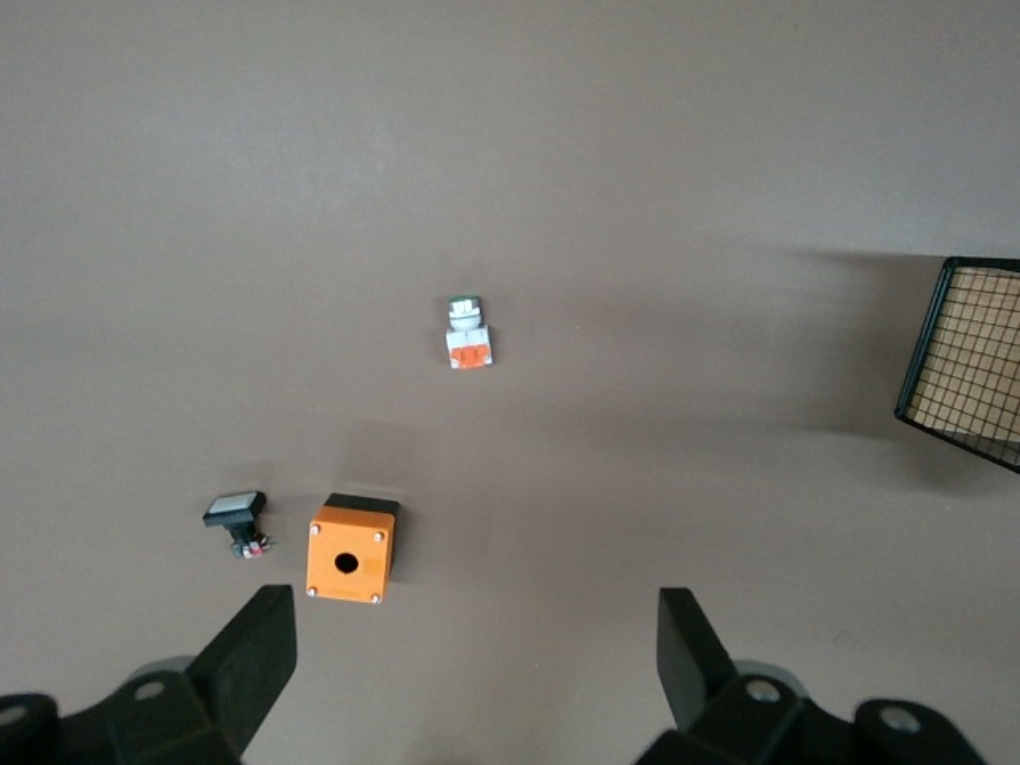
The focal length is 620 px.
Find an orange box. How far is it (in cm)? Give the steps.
Location: (353, 529)
Edge pixels: (344, 598), (356, 496)
Span in pixels = √((356 - 344)² + (598 - 496)²) = 103 px
Physical span ≈ 9.7 cm
Distance = focal length · physical span / span in pixels = 620 · 9.7 / 103 = 58.4 cm
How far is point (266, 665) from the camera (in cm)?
13.6
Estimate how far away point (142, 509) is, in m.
0.62
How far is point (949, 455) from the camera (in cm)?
61.2
